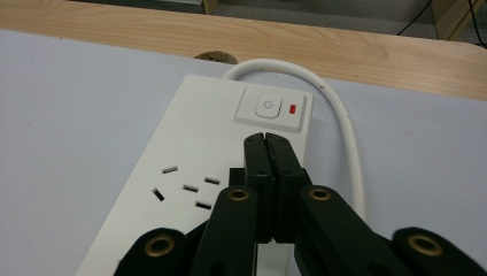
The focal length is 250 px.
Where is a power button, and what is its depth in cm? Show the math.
Pixel: (268, 108)
Edge pixels: (258, 103), (280, 108)
Apparent size = sqrt((280 - 258)^2 + (108 - 103)^2) = 23 px
Physical size ≈ 1.3 cm
Distance = focal length * physical size / apparent size = 250 * 1.3 / 23 = 14.1 cm
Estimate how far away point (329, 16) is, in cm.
133.6
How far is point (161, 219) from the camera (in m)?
0.114
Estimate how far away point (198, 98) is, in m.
0.155
